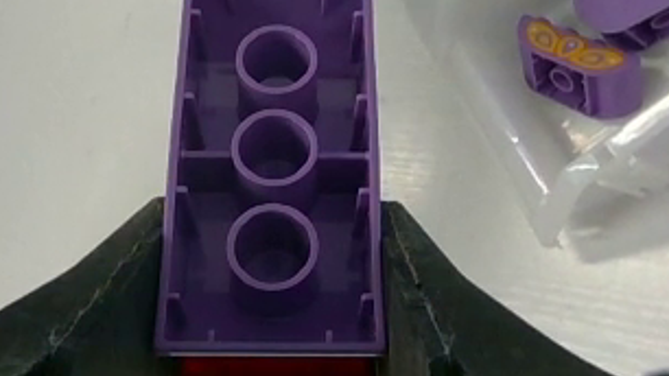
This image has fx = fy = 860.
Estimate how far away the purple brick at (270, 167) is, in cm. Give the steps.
True span ≈ 3.2 cm
Opposite edges: (171, 167), (377, 167)
Span in pixels = 377 - 171 = 206 px
Distance = focal length · true span / span in pixels = 860 · 3.2 / 206 = 13.4 cm
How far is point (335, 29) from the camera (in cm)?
15.0
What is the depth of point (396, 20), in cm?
50.4
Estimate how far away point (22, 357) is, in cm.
8.1
